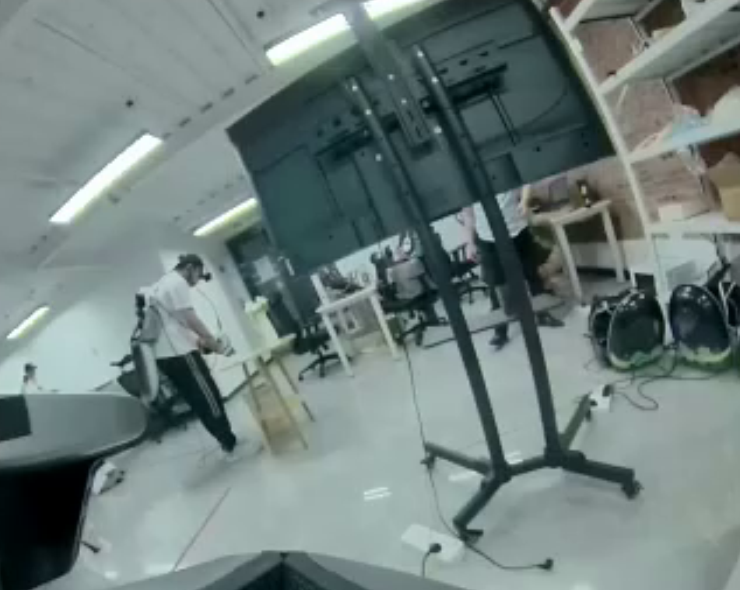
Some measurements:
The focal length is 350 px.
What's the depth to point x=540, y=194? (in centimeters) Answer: Roughly 368.0 cm.
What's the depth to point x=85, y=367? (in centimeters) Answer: Roughly 377.1 cm.
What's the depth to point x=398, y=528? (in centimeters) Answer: Roughly 115.9 cm.
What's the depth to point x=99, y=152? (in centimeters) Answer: Roughly 252.5 cm.
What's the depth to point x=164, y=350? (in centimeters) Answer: Roughly 229.7 cm.
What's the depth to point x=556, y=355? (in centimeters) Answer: Roughly 222.5 cm.
